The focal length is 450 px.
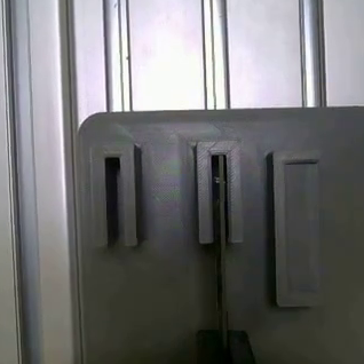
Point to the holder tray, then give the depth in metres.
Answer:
(155,293), 0.173 metres

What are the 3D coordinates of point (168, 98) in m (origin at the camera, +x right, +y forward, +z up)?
(-0.005, 0.183, 0.033)

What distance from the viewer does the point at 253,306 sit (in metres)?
0.17

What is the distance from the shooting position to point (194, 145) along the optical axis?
0.574 ft

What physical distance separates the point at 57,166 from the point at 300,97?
102mm

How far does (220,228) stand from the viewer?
0.506ft

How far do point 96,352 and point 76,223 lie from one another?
2.03 inches

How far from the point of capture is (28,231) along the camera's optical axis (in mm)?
183

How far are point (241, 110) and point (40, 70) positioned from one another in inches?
3.24

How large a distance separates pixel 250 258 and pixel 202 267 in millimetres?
19

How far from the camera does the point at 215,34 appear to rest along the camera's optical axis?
188 millimetres

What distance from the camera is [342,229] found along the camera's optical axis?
17.4cm

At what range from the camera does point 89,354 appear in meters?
0.17

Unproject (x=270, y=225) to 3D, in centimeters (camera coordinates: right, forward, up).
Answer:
(3.4, 17.1, -1.7)

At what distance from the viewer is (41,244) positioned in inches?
7.09
